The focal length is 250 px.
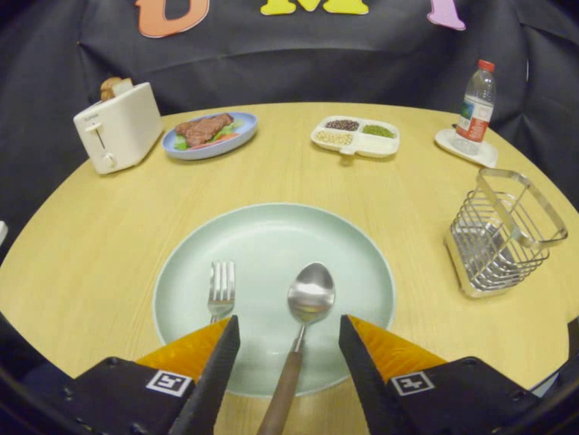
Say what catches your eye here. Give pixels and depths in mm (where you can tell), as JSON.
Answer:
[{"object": "wire cutlery holder", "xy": [503, 231]}, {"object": "plate", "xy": [273, 237], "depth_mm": 255}]

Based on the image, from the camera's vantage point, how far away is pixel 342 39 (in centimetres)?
57.4

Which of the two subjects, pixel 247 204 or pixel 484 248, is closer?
pixel 484 248

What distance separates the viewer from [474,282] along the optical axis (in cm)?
17.1

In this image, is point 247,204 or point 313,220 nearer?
point 313,220

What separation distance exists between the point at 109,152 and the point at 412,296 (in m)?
0.545

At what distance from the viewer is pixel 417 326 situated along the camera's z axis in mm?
176

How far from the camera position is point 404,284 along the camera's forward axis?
212mm

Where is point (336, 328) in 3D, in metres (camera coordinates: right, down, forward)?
(0.038, 0.103, 0.179)

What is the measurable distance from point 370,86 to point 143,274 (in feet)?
2.873

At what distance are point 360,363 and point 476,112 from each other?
48.7cm

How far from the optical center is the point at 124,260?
25.3 cm

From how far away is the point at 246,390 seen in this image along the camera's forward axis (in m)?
0.135

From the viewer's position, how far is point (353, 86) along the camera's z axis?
2.335 feet

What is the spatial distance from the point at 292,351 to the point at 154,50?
1.005m

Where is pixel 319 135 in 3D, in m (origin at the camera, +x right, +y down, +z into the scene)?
(0.054, -0.172, 0.430)

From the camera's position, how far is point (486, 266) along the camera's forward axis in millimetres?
157

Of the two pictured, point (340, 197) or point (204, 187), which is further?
point (204, 187)
